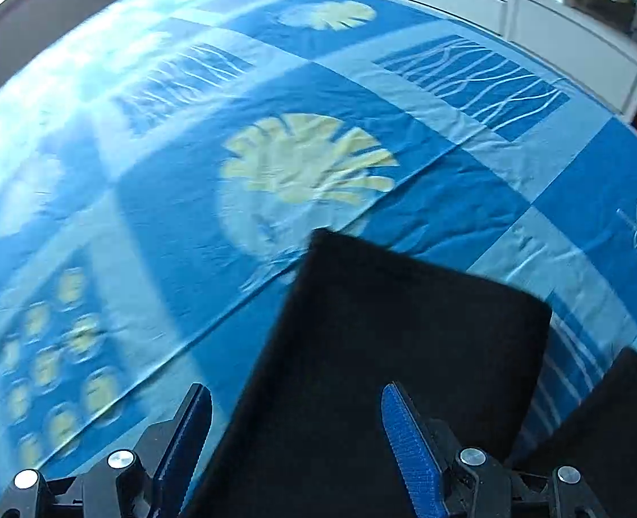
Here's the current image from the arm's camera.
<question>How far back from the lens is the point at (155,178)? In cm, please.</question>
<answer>21.6</answer>
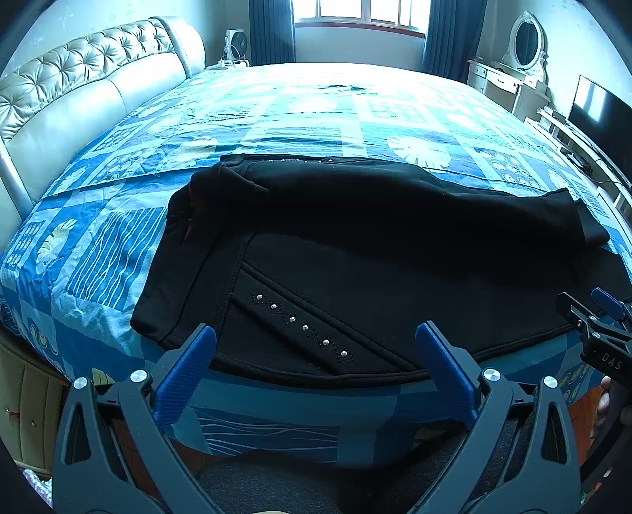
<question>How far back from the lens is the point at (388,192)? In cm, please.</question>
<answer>23.4</answer>
